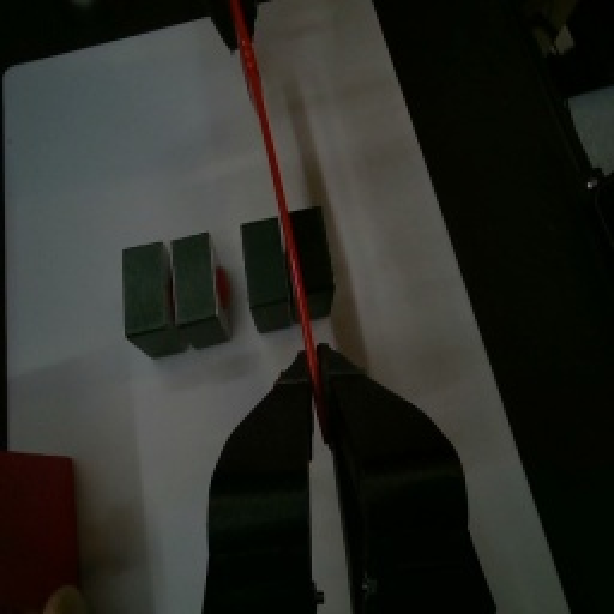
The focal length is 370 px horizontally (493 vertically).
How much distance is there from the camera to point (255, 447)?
0.08 metres

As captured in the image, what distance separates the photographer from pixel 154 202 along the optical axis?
0.799 feet

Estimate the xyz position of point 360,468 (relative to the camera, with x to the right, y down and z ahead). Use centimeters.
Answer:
(1.1, 2.5, 7.6)

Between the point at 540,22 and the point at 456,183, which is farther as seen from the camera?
the point at 540,22

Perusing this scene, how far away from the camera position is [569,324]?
0.22 metres

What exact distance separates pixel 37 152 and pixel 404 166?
0.838ft

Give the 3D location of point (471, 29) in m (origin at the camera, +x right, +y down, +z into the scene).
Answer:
(0.126, -0.162, 0.285)

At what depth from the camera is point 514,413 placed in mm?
204

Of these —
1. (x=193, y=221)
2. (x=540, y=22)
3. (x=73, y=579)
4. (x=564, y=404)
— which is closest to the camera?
(x=73, y=579)

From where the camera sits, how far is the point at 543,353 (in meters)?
0.21

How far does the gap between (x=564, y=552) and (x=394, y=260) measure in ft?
0.47

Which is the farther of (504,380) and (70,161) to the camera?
(70,161)

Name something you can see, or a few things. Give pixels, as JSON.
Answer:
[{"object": "knife", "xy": [274, 169]}]

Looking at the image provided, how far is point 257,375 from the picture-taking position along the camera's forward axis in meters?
0.21

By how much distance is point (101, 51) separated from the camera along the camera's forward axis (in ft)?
0.92

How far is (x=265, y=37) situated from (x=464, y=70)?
0.497ft

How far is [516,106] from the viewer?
0.26m

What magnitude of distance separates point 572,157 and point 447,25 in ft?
0.39
